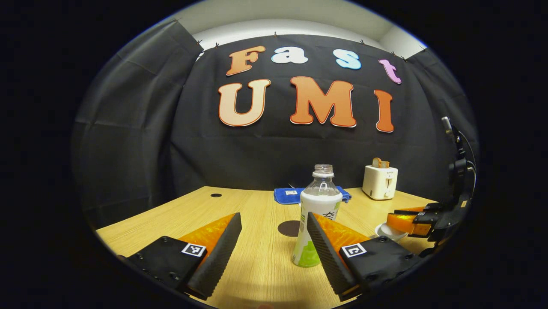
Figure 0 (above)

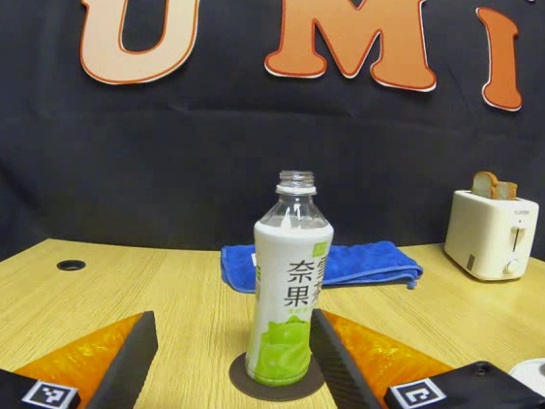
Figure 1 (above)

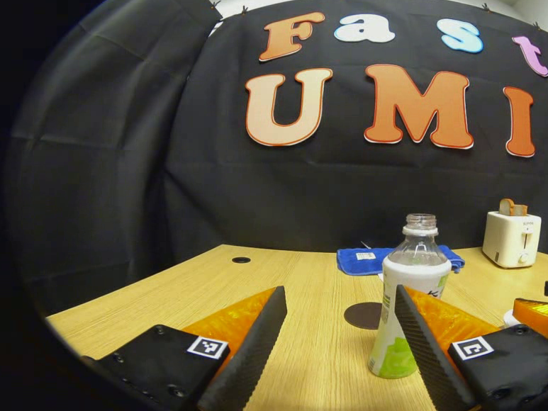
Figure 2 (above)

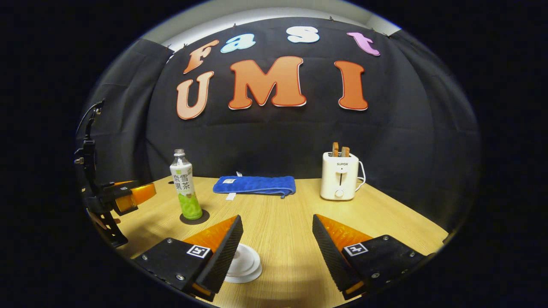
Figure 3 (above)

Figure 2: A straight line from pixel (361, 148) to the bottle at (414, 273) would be 55.3 cm long.
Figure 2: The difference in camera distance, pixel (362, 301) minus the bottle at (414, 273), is 21.4 cm.
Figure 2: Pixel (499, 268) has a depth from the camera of 36.3 cm.
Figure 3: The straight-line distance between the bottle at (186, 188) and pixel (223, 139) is 41.0 cm.
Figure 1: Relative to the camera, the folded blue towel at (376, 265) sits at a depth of 50.4 cm.
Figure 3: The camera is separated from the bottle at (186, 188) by 27.2 cm.
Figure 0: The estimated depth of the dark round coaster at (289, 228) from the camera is 31.3 cm.
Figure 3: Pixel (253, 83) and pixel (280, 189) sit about 54.8 cm from each other.
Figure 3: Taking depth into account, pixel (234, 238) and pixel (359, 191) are 50.2 cm apart.
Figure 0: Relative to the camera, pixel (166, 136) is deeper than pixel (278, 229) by 34.4 cm.
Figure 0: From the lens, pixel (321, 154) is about 65.3 cm away.
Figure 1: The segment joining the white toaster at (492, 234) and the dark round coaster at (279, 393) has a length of 45.8 cm.
